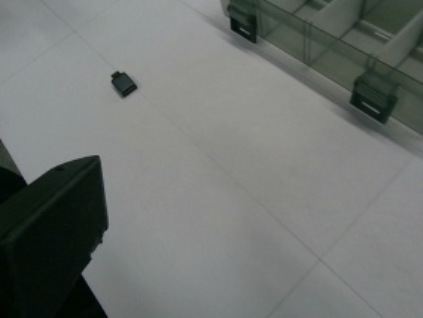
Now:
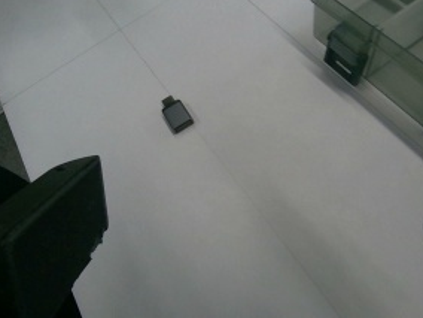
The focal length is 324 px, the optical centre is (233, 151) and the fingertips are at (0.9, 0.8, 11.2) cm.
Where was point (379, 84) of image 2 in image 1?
[273, 40]
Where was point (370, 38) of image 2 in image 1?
[253, 2]
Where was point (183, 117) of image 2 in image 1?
[128, 83]
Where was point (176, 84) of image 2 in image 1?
[121, 62]
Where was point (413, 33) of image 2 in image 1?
[292, 1]
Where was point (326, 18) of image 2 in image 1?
out of view
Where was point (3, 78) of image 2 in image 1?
out of view
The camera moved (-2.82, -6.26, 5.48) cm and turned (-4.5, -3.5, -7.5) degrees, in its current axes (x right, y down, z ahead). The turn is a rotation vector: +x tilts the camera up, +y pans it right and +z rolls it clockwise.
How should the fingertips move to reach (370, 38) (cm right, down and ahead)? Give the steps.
In image 1: (253, 2)
Lens distortion: small
Without the rotation = (253, 2) rotated by (4.5, 3.5, 7.5) degrees = (296, -26)
Disparity in x = 296 - 370 = -74 px
Pixels from centre = 296 - 233 = 63 px
Depth = (focal length × move right - pixels from centre × move ahead) / disparity = (324 × (-2.82) - 63 × 5.48) / (-74) = (-913.68 - 345.24) / (-74) = -1258.92 / (-74) = 17.0 cm
Right of the camera = (x - centre x) × depth / focal length = (370 - 233) × 17.0 / 324 = 7.2 cm
Down from the camera = (y - centre y) × depth / focal length = (38 - 151) × 17.0 / 324 = -5.9 cm
Offset = (right, down, depth) - fingertips = (7.2, -5.9, 17.0) - (0.9, 0.8, 11.2) = (6.3, -6.7, 5.8) cm
Is that point where the fingertips would close? no
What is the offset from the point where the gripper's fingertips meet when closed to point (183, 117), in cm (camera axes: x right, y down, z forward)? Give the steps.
In image 1: (128, 83)
Lens distortion: small
Without the rotation = (128, 83) rotated by (4.5, 3.5, 7.5) degrees = (159, 45)
Disparity in y = 45 - 117 = -72 px
Pixels from centre = 45 - 151 = -106 px
Depth = (focal length × move down - pixels from centre × move ahead) / disparity = (324 × (-6.26) - (-106) × 5.48) / (-72) = (-2028.24 - (-580.88)) / (-72) = -1447.36 / (-72) = 20.1 cm
Right of the camera = (x - centre x) × depth / focal length = (183 - 233) × 20.1 / 324 = -3.1 cm
Down from the camera = (y - centre y) × depth / focal length = (117 - 151) × 20.1 / 324 = -2.1 cm
Offset = (right, down, depth) - fingertips = (-3.1, -2.1, 20.1) - (0.9, 0.8, 11.2) = (-4.0, -2.9, 8.9) cm
Is that point where the fingertips would close? no
